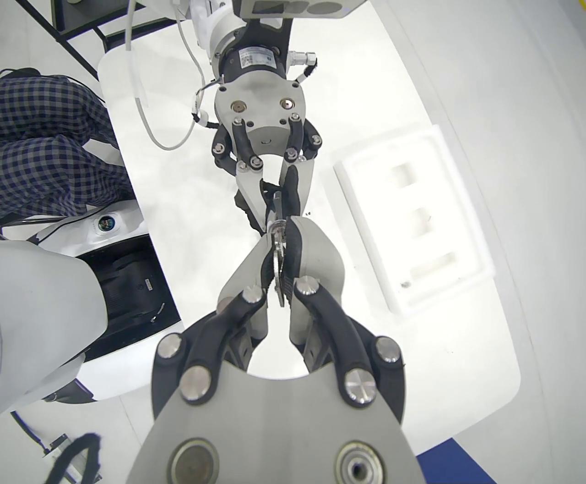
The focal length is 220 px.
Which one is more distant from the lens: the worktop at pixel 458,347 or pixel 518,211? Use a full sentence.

Of the two, the worktop at pixel 458,347 and pixel 518,211, the farther is pixel 518,211.

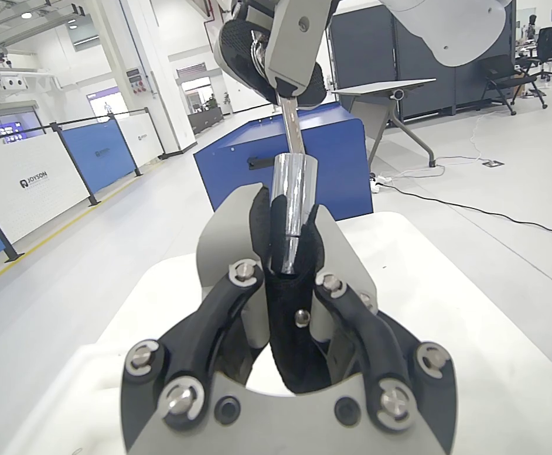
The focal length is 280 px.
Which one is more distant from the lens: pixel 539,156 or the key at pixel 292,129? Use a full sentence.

Of the two, pixel 539,156 and the key at pixel 292,129, the farther is pixel 539,156.

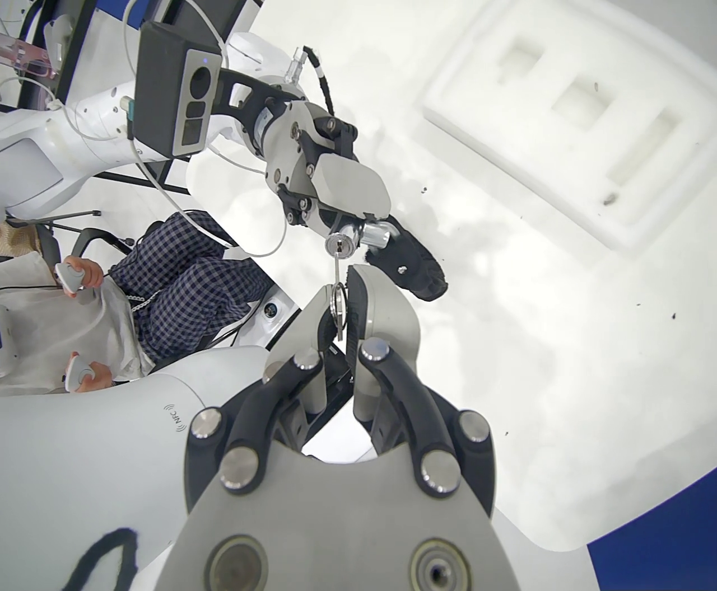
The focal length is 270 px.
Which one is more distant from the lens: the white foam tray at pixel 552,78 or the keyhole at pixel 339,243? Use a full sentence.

Of the two, the white foam tray at pixel 552,78 and the keyhole at pixel 339,243, the farther is the white foam tray.

